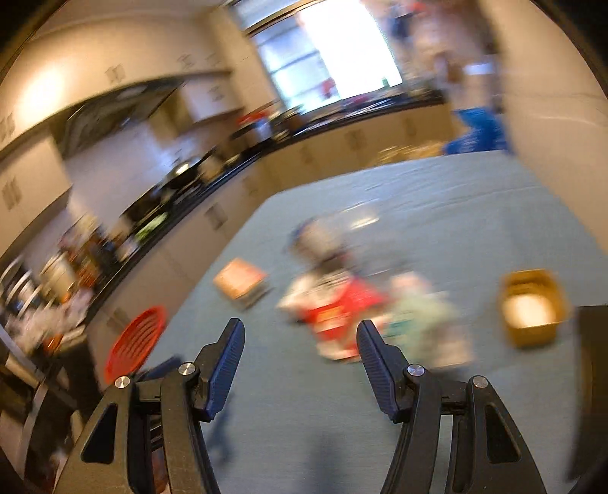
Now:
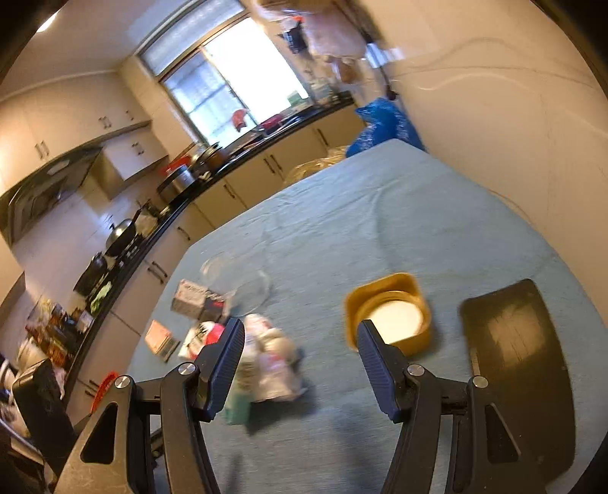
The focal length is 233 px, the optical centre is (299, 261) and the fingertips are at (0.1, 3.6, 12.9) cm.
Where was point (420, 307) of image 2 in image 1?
[553, 303]
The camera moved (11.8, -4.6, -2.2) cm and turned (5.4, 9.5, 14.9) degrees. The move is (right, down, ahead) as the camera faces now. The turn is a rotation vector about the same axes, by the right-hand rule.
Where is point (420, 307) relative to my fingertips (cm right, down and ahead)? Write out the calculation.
In image 1: (553, 303)
Lens distortion: too large to triangulate
Depth ≈ 16.9 cm
Right of the camera ≈ 9.9 cm
Down from the camera ≈ 3.7 cm
Offset = (right, down, depth) - fingertips = (9.9, 3.7, 16.9) - (0.1, 3.6, 12.9) = (9.8, 0.1, 4.0) cm
Between the fingers? no
